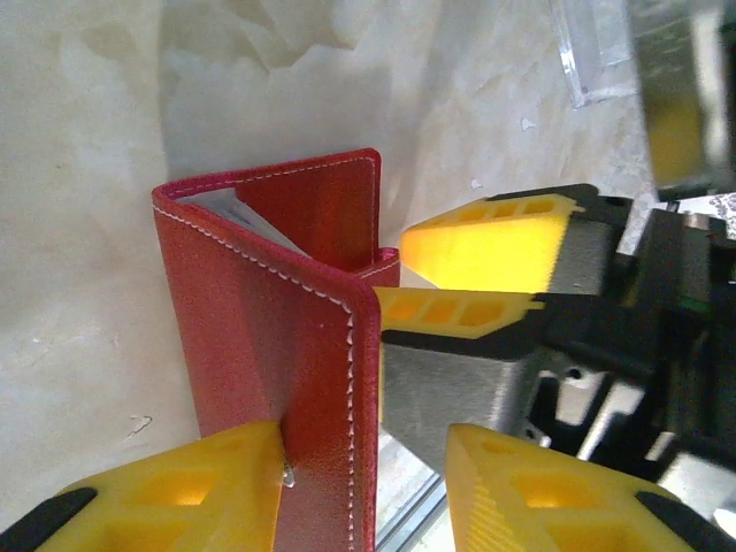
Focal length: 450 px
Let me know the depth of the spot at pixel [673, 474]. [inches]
3.3

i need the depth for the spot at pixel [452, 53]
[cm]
18.3

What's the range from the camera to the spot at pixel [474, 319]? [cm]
11.3

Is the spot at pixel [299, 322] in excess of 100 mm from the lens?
No.

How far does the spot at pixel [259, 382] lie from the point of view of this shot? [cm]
9.5

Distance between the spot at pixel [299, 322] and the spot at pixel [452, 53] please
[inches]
6.0

